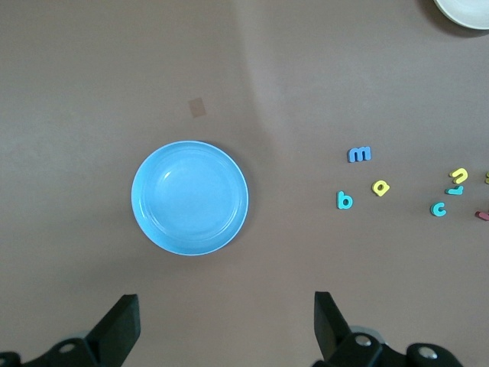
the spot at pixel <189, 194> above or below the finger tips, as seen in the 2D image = above
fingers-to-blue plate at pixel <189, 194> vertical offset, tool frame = up 0.7 in
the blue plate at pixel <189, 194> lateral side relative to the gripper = left
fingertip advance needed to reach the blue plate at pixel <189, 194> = 14.1 in
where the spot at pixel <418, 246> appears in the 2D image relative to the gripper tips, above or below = above
